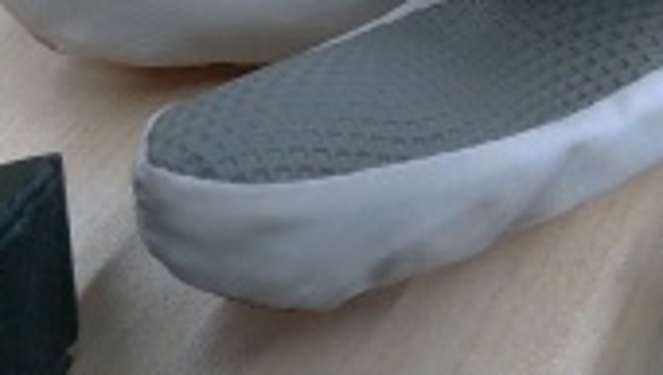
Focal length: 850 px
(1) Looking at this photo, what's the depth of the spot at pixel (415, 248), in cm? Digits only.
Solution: 8.6
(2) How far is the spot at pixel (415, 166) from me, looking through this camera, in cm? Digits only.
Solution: 8.2
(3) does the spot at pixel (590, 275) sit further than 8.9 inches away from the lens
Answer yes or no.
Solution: No
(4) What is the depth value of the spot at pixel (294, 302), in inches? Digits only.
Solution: 3.4
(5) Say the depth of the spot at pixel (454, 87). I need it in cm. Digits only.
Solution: 8.8
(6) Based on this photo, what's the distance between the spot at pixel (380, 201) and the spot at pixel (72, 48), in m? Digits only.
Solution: 0.048
